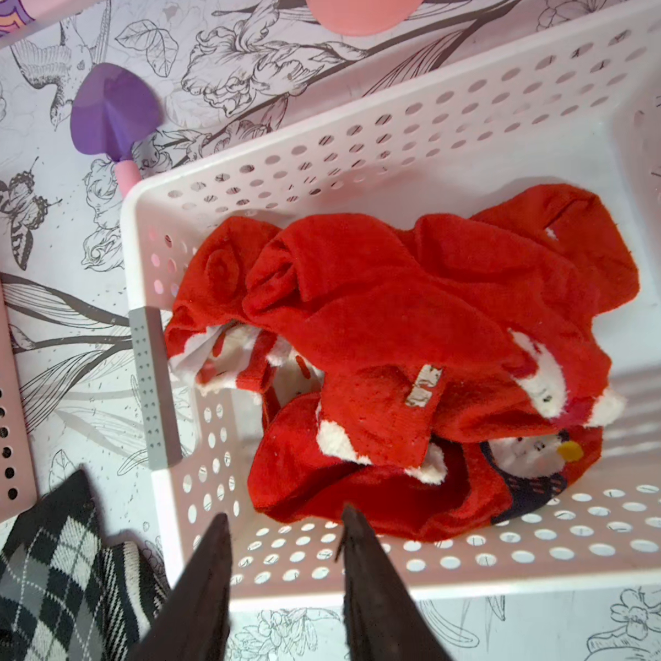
**Work out how far left or right the white basket at pixel (453, 136) is from the claw. A rough figure will do.**
Right by 10 cm.

**How deep is the white basket at pixel (453, 136) relative to the fingertips, in the gripper's pointing direction? A rough figure will do.**
18 cm.

